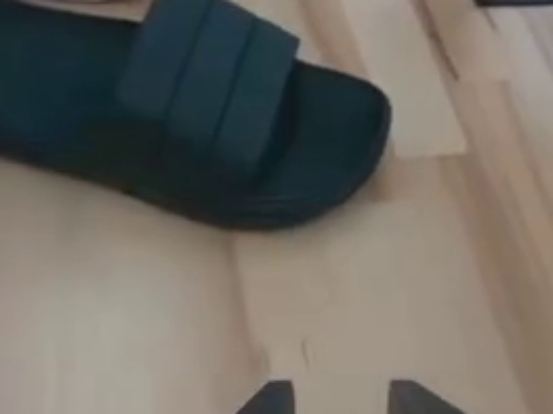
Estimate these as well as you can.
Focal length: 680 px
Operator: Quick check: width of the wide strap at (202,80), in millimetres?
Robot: Roughly 65 mm.
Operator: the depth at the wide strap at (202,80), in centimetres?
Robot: Its depth is about 29 cm.
